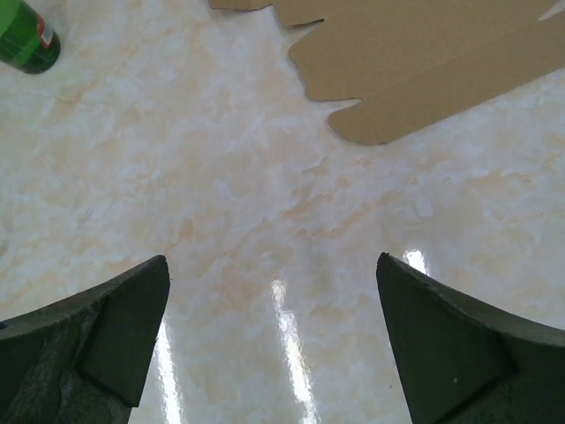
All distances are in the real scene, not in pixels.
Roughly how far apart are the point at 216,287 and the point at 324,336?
0.11 m

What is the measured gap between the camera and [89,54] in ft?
1.27

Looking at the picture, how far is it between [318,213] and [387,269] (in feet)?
0.60

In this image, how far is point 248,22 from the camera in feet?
1.18

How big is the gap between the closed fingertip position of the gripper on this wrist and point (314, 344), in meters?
0.18

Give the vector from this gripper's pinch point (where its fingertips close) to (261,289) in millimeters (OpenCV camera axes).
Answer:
(-15, 47, 166)

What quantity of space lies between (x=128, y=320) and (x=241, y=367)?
0.23m

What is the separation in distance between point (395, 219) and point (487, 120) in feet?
0.40

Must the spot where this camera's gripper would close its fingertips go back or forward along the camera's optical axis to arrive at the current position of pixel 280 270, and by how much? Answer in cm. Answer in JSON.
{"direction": "forward", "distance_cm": 16.6}

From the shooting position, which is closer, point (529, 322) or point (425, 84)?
point (529, 322)

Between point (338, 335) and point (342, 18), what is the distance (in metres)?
0.30

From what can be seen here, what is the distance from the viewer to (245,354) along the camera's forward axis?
309 mm

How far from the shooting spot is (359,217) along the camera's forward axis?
31.0 centimetres

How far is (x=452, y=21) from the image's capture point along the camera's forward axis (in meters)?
0.32

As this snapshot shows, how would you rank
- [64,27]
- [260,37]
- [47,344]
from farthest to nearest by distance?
[64,27]
[260,37]
[47,344]

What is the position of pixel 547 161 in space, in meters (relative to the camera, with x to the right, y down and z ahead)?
(0.225, -0.046, 0.290)

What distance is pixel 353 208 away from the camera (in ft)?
1.02

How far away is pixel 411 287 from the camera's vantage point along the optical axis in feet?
0.37

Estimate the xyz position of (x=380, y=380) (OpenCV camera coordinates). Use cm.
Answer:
(8.1, 13.8, 28.7)

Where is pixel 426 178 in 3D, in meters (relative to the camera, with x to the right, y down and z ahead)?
(0.128, -0.032, 0.305)

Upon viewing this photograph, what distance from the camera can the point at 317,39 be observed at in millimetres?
341

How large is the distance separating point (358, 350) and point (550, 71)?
29.4cm

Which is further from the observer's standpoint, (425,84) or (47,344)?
(425,84)

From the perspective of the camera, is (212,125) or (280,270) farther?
(212,125)

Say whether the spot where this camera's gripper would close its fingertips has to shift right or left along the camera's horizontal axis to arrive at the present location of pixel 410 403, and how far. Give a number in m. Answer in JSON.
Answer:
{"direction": "right", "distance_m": 0.046}

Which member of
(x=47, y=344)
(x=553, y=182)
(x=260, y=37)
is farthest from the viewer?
(x=260, y=37)

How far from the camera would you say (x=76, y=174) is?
367 millimetres
